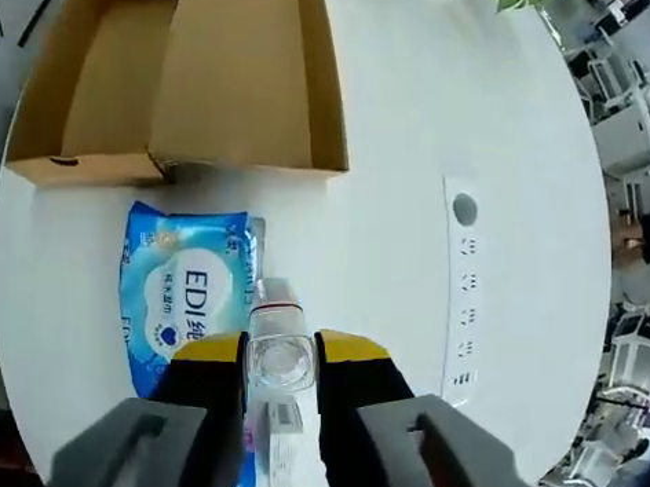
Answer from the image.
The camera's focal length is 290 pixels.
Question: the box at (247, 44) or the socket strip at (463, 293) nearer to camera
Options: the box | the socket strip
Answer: the box

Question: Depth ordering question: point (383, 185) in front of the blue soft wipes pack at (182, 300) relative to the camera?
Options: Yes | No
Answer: No

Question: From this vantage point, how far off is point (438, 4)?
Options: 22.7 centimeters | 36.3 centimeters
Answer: 36.3 centimeters

